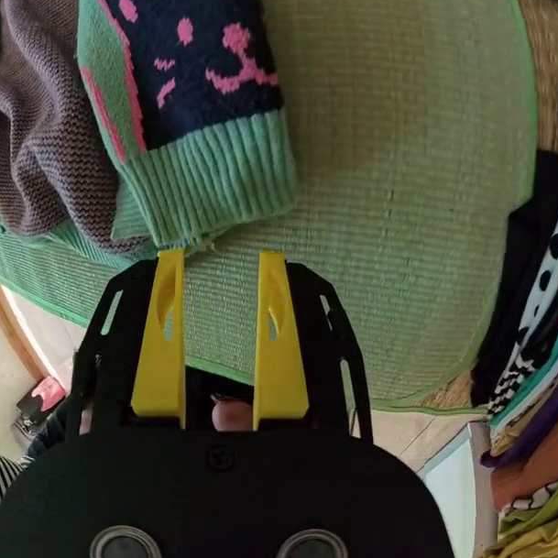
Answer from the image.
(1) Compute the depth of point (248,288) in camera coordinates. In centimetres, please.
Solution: I'd estimate 22.6 centimetres.
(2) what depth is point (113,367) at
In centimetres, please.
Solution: Maybe 6.1 centimetres.
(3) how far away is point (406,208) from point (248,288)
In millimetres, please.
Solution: That's roughly 143 millimetres.
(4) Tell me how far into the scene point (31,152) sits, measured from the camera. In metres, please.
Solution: Roughly 0.136 metres.
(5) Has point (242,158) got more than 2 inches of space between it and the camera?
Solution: Yes.
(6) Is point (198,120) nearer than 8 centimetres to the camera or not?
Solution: No.
